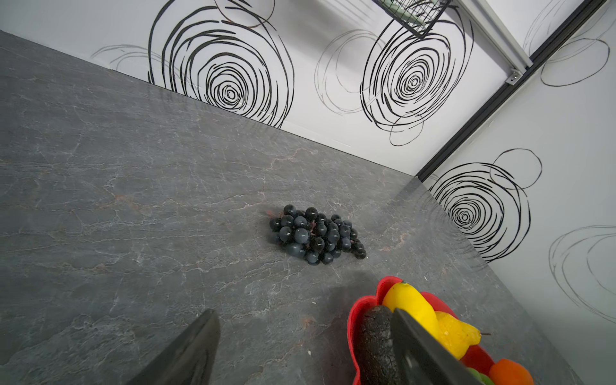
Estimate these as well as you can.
Q1. is the surface at (400, 296) more distant from the lens than the surface at (333, 48)
Reply YES or NO.
A1. NO

Q2. Kindly provide the distance between the surface at (172, 322) and the surface at (235, 347). (Unit: centimetres) A rough figure will do. Say it as you would aloud.
A2. six centimetres

Q3. Need the farther of the surface at (230, 302) and the surface at (467, 204) from the camera.
A3. the surface at (467, 204)

Q4. How far does the surface at (549, 285) lie from the point of view of this shot? (Unit: centimetres) A rough figure will do. Say it as you would aloud.
A4. fifty-five centimetres

Q5. What's the z-distance of the surface at (172, 322) from the camera? (Unit: centimetres) A rough figure will do. Say it as you would aloud.
A5. twenty centimetres

Q6. What distance separates the surface at (235, 347) from the camera? (Unit: centimetres) A rough figure will do. Say it as you would aloud.
A6. twenty-one centimetres

